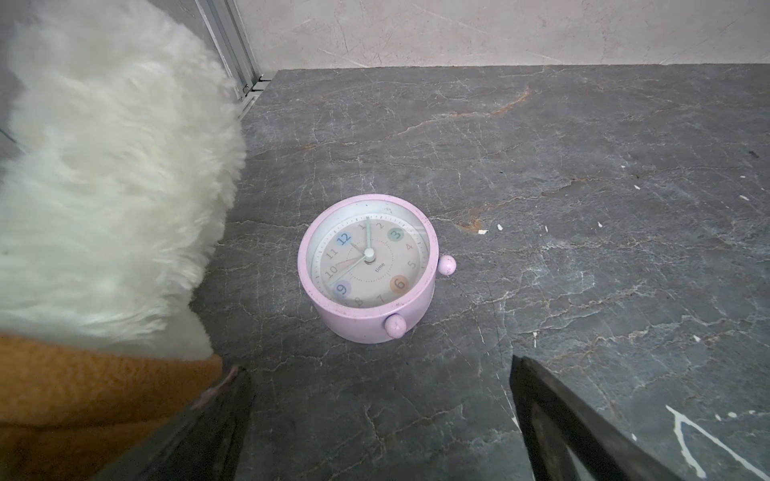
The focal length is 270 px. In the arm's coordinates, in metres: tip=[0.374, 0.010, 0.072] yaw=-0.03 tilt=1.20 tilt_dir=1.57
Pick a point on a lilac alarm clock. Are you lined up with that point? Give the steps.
Lilac alarm clock: pixel (370, 261)
Where the gripper would land, going straight down: (391, 416)
Error right in the picture ≈ -0.009 m
Error up in the picture ≈ 0.073 m
Picture right, in the arm's axes = (cos(yaw), sin(yaw)) = (cos(-0.03), sin(-0.03)) = (1.000, -0.030)
Picture up, in the arm's axes = (-sin(yaw), cos(yaw)) = (0.030, 1.000)
Move = error right × picture right + error up × picture up = -0.009 × (1.000, -0.030) + 0.073 × (0.030, 1.000) = (-0.007, 0.073) m
Target = tip + move = (0.374, 0.010) + (-0.007, 0.073) = (0.367, 0.083) m
Length of the move = √((-0.007)² + 0.073²) = 0.073 m
Lined up (within 0.02 m)? 0.073 ≥ 0.02, so no
